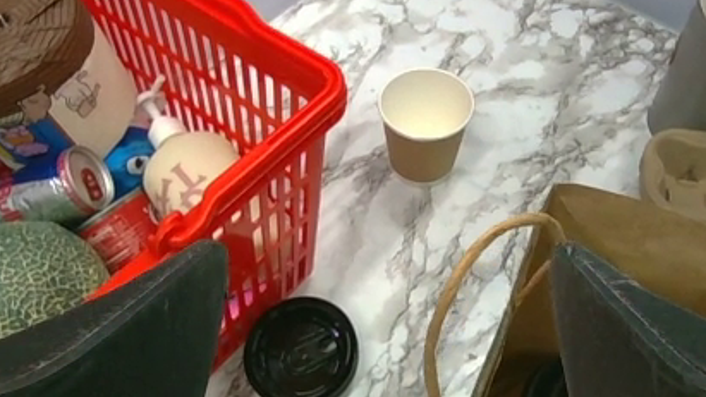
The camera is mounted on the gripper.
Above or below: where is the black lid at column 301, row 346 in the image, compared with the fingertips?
below

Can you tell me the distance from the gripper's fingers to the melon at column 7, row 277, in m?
0.367

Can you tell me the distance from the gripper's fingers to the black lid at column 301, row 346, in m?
0.424

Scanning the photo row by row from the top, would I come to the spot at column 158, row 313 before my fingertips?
no

